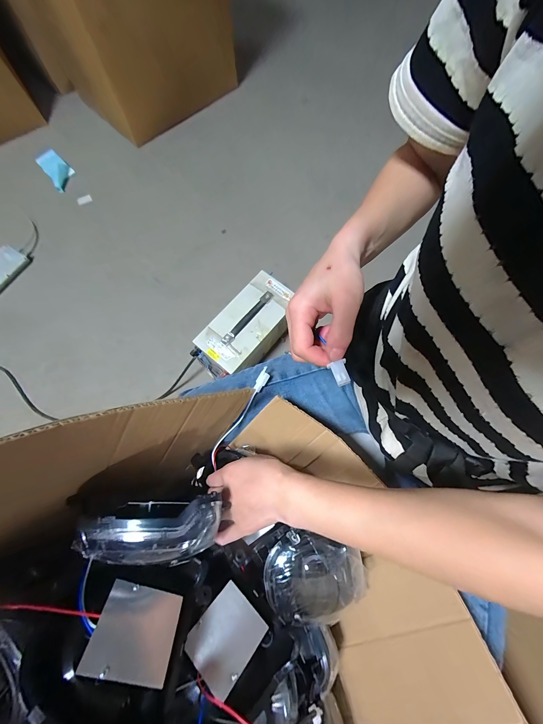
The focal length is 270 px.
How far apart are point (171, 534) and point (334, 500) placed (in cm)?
14.6

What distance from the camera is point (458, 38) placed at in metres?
0.181

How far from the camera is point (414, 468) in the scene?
343mm

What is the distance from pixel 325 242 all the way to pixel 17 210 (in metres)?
1.913

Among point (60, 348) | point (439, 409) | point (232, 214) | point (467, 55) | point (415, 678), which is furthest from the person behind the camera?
point (232, 214)

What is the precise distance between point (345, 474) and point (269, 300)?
52.2 centimetres

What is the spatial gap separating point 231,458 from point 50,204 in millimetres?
1520

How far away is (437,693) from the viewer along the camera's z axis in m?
0.288

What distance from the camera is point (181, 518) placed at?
0.785 ft

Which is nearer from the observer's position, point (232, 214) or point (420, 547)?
point (420, 547)

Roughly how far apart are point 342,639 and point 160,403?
43.6cm

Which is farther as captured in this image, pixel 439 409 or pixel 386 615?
pixel 386 615

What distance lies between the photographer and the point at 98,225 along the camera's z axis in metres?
1.355

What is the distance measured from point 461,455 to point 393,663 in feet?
0.918

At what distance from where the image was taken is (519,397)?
5.98 inches

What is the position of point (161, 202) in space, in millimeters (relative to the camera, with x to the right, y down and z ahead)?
(-573, -830, 1382)

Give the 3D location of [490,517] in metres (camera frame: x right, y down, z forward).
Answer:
(0.144, 0.102, 0.174)

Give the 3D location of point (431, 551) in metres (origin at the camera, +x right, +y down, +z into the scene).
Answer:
(0.109, 0.129, 0.181)

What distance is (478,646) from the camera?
27.3 cm

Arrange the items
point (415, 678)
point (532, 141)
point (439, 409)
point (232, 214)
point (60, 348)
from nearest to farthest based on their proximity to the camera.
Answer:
point (532, 141)
point (439, 409)
point (415, 678)
point (60, 348)
point (232, 214)

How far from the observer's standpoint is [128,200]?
4.315ft

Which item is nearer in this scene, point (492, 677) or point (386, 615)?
point (492, 677)

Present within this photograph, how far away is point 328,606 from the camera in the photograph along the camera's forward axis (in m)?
0.340
